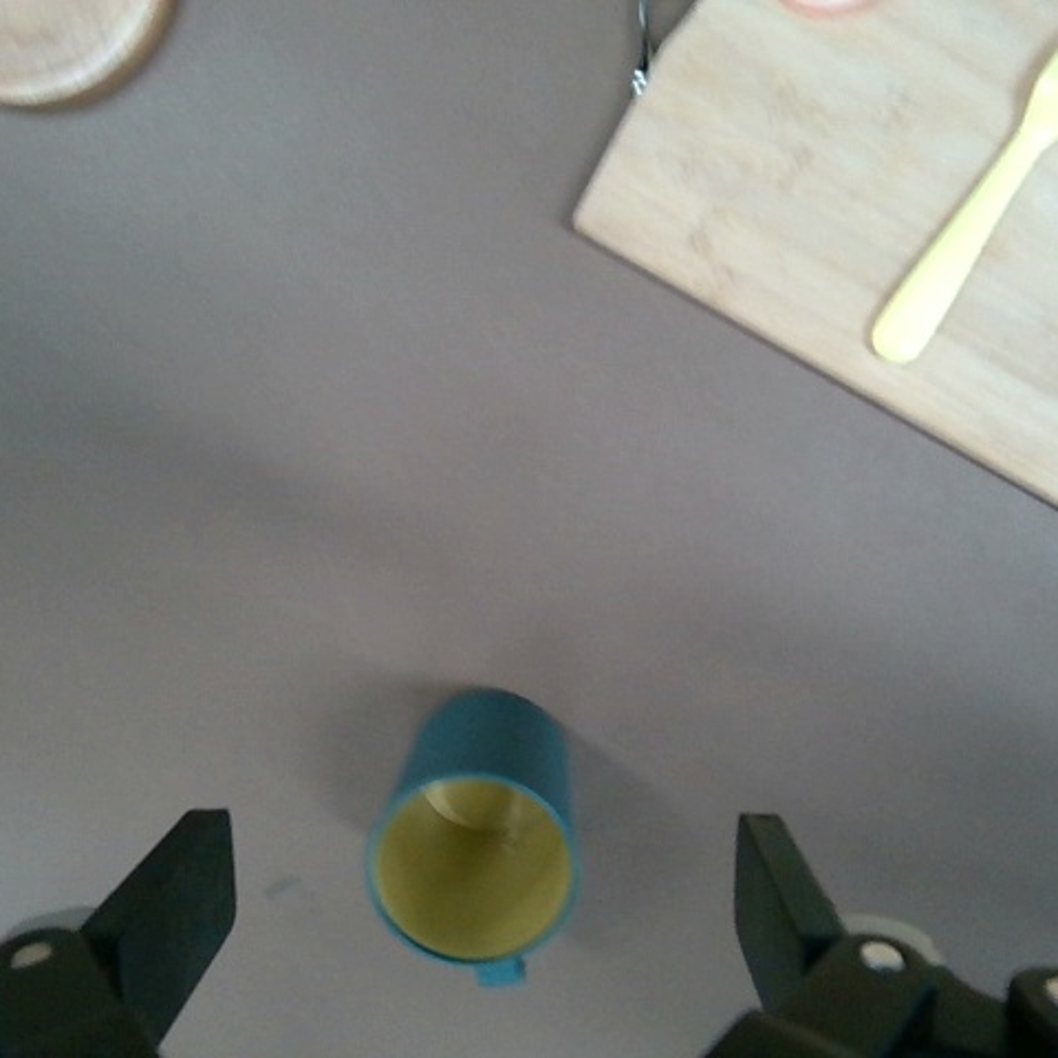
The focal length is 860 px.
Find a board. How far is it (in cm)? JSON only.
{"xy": [970, 287], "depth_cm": 36.0}
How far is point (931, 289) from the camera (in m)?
0.357
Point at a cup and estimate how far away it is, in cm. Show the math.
Pixel: (472, 851)
Endpoints: (431, 955), (544, 713)
Size in pixels = √((544 - 431)² + (955 - 713)²) = 267 px
Actual size ≈ 11.4 cm
Depth = focal length × actual size / size in pixels = 860 × 11.4 / 267 = 36.7 cm
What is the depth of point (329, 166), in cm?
37.0
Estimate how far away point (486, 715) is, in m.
0.386
